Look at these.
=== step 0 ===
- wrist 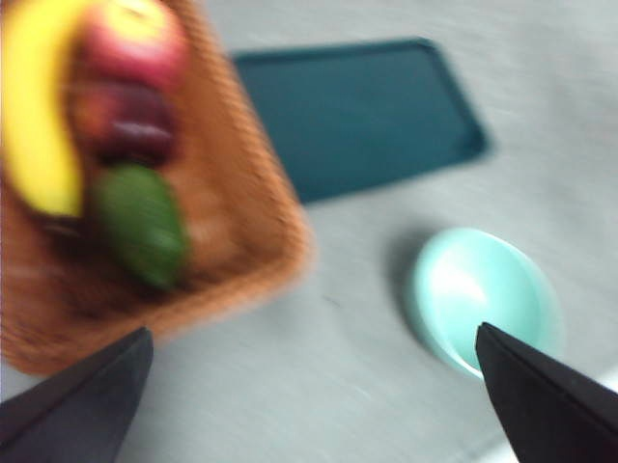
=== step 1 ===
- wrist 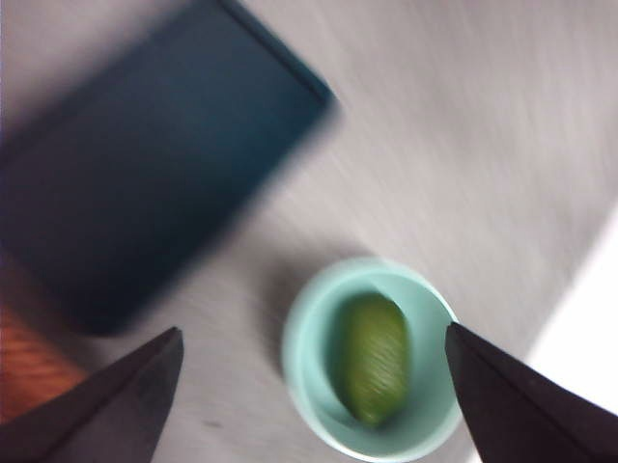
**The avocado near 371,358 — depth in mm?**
About 291 millimeters

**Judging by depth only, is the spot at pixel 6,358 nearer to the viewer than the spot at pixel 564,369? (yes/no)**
Yes

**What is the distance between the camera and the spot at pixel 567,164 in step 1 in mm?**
About 426 millimeters

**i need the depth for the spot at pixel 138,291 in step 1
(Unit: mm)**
About 312 millimeters

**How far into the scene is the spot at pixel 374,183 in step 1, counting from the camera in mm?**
About 377 millimeters

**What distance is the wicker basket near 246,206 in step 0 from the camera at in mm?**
About 340 millimeters

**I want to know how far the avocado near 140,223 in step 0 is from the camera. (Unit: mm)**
About 278 millimeters

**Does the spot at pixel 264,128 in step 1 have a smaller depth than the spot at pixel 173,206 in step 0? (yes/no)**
No

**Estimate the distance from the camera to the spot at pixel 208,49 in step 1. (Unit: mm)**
About 371 millimeters

